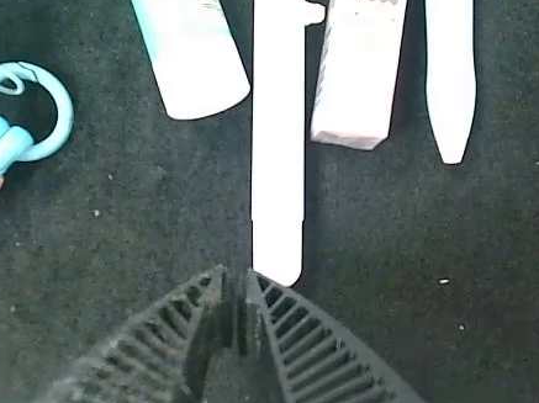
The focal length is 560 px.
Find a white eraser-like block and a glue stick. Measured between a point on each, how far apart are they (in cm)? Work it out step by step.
White eraser-like block: pixel (366, 36), depth ≈ 13.7 cm
Glue stick: pixel (178, 12), depth ≈ 13.6 cm
Gap across the image ≈ 4.6 cm
Depth gap = 13.7 − 13.6 = 0.1 cm
Distance = √(gap across the image² + depth gap²) = √(4.6² + 0.1²) = 4.6 cm
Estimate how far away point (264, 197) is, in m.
0.14
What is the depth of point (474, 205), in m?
0.14
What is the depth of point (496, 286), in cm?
14.3
